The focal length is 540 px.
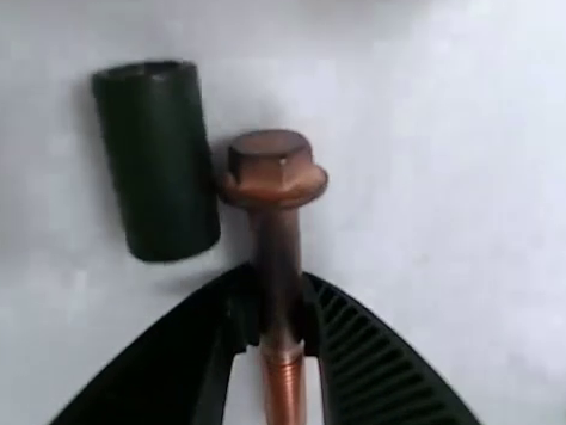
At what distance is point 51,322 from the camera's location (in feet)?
0.427

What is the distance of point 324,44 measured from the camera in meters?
0.100

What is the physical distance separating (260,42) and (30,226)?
62 mm

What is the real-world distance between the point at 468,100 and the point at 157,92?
2.33 inches

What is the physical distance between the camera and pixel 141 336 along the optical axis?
107mm

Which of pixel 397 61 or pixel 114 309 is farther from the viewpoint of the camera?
pixel 114 309

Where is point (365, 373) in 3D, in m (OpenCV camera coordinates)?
(0.015, 0.029, 0.097)

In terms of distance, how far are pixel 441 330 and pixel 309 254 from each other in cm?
4.0

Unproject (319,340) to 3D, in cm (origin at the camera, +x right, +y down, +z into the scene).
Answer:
(0.7, 2.5, 10.7)

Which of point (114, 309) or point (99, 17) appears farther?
point (114, 309)

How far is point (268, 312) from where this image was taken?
120 mm

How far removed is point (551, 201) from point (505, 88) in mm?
28

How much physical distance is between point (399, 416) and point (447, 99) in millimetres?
59

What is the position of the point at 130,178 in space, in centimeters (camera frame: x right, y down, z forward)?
(-2.8, -0.6, 9.8)

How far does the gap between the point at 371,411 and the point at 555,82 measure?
69 mm

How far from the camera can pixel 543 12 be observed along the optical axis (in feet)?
0.311

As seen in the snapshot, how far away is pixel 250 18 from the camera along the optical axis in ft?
0.323

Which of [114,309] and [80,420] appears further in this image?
[114,309]

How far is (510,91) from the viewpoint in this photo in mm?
103

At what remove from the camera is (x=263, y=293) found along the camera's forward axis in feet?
0.391

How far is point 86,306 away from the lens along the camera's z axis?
0.419 ft
